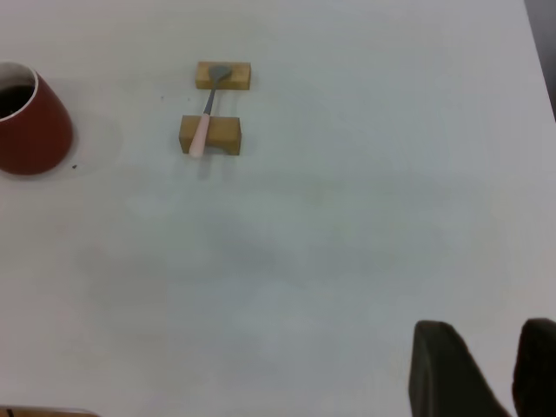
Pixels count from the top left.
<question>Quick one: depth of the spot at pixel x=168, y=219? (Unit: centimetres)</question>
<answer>about 53.2 centimetres</answer>
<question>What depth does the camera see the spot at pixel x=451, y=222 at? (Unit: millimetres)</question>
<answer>about 531 millimetres</answer>
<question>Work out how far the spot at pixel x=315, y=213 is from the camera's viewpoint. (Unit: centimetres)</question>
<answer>about 53.6 centimetres</answer>
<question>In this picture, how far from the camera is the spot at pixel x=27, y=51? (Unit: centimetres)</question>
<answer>about 63.9 centimetres</answer>
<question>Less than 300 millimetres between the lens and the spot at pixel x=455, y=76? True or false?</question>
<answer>false</answer>
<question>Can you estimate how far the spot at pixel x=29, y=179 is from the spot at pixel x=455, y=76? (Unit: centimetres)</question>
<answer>about 48.8 centimetres</answer>
